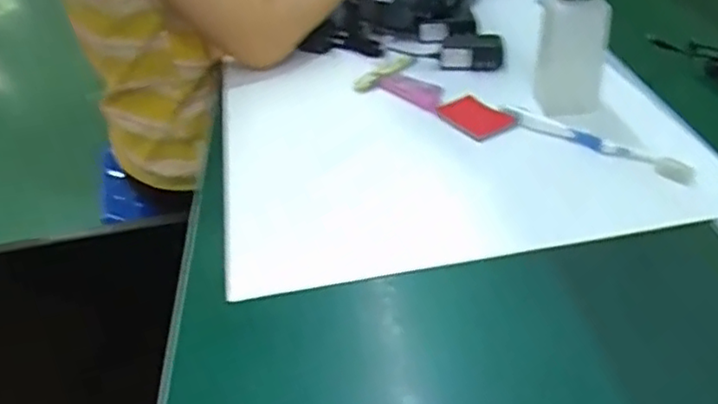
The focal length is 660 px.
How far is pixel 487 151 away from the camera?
0.595 metres

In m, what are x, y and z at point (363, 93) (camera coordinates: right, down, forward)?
(0.005, -0.118, 0.713)

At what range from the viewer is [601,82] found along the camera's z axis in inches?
24.20

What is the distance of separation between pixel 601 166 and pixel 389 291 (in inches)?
9.00

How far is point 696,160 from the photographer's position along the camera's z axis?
0.547m

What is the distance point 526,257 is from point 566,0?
0.256 m

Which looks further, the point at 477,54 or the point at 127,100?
the point at 127,100

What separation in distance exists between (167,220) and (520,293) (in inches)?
15.40

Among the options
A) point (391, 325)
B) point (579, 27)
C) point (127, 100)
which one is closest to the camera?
point (391, 325)

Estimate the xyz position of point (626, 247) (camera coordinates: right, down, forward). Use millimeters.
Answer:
(197, 34, 483)

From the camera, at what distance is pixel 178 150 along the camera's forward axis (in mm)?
858

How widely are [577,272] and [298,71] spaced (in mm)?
414

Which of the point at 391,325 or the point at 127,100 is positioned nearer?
the point at 391,325

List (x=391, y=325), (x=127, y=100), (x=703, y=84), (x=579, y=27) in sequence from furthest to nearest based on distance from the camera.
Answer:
(x=127, y=100) → (x=703, y=84) → (x=579, y=27) → (x=391, y=325)

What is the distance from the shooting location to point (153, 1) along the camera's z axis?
0.729 m

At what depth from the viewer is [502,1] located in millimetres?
935

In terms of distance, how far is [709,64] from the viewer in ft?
2.321

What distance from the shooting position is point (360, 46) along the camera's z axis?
31.52 inches

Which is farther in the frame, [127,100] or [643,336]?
[127,100]

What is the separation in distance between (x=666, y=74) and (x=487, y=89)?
205 mm

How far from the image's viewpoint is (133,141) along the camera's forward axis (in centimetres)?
87.8

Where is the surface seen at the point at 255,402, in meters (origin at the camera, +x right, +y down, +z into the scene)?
(-0.075, 0.145, 0.473)
